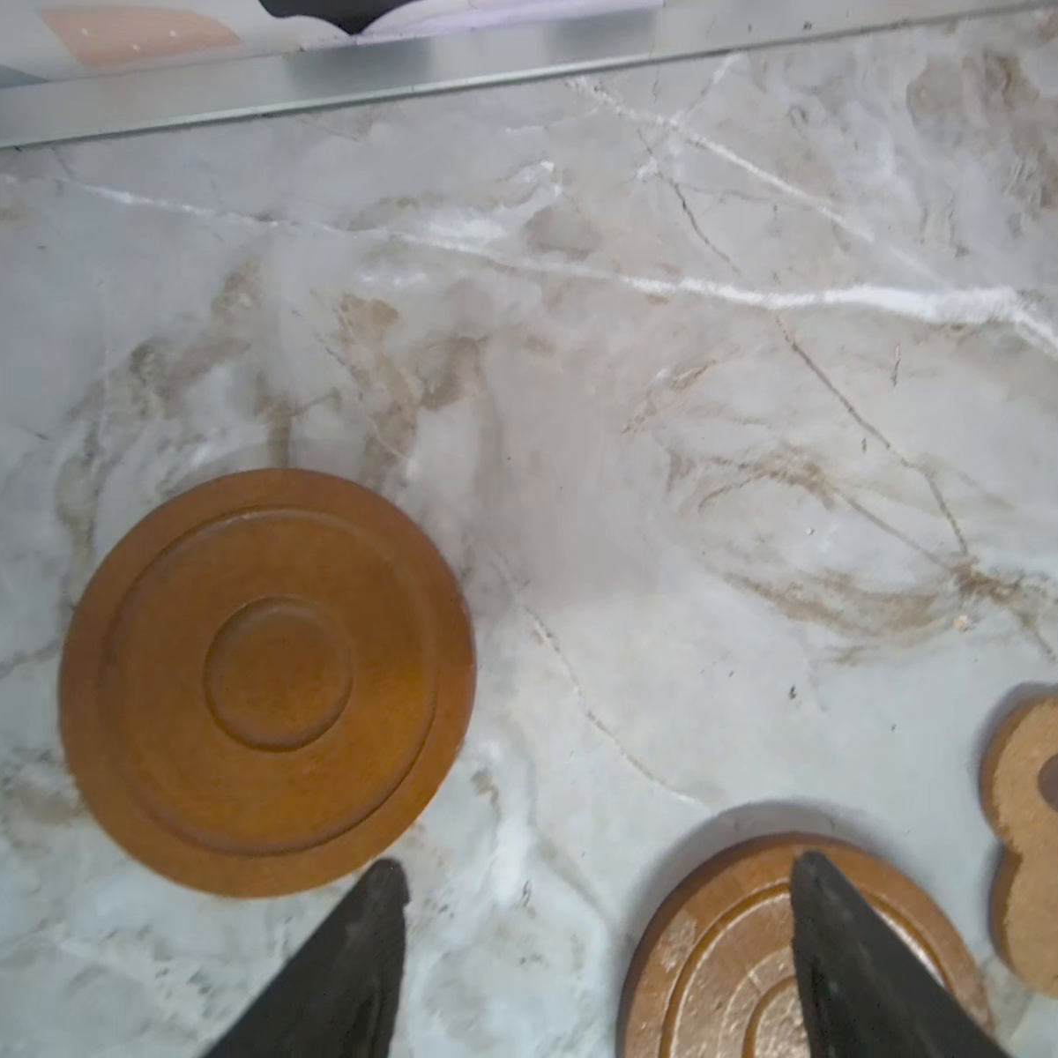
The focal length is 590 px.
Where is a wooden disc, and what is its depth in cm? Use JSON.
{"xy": [267, 666], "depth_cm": 16.6}
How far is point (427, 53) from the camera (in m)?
0.221
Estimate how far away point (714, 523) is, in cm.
19.3
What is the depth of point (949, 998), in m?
0.065
